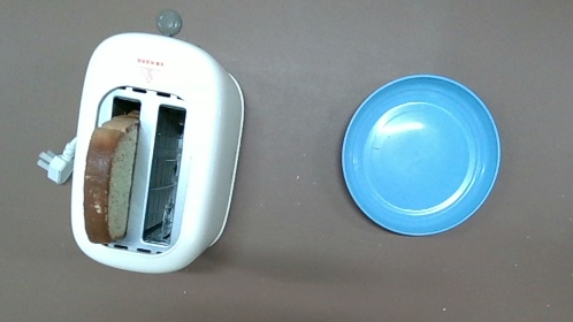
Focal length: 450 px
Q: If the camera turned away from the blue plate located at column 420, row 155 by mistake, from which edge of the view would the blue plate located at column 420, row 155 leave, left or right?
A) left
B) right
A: B
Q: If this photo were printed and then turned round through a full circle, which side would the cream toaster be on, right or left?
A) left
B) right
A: A
